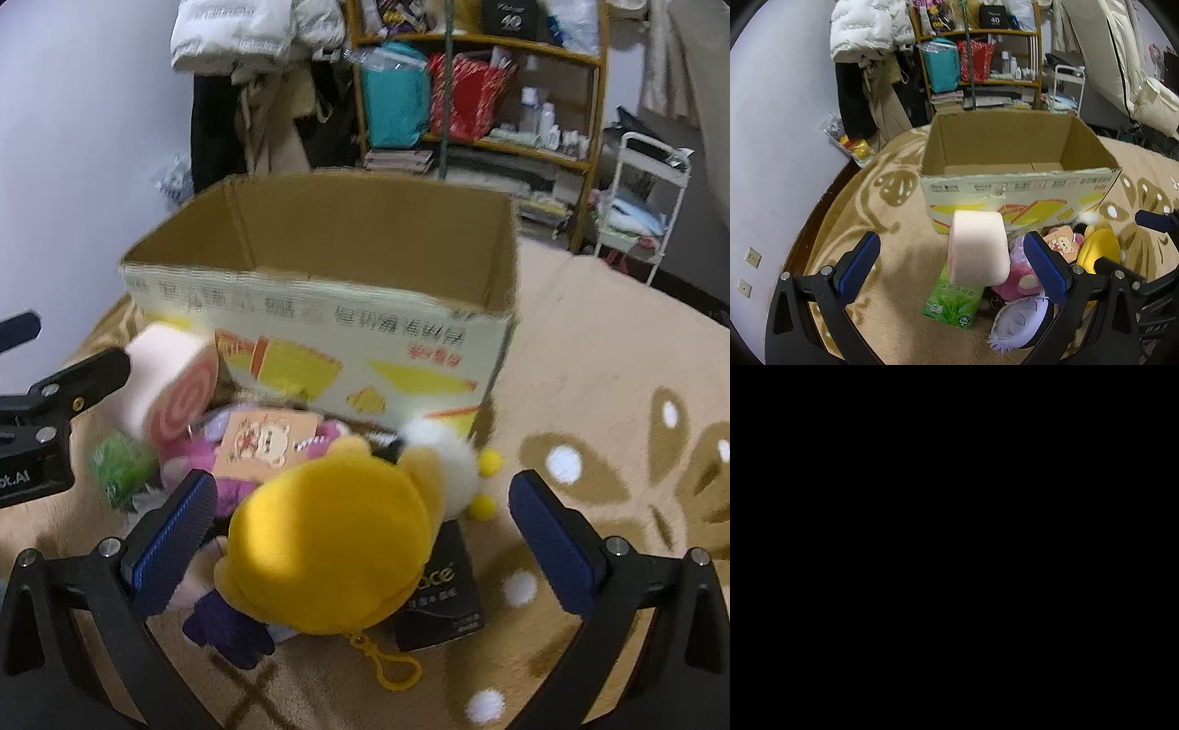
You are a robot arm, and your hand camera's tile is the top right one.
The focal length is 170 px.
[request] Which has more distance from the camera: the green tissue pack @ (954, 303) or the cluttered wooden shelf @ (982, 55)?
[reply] The cluttered wooden shelf
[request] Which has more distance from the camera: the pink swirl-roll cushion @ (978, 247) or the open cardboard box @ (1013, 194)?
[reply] The open cardboard box
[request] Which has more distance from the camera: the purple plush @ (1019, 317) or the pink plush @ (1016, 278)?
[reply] The pink plush
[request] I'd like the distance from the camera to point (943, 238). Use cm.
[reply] ~23.2 cm
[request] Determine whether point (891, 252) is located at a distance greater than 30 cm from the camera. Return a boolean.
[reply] False
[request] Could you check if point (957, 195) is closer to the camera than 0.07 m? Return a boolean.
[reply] False
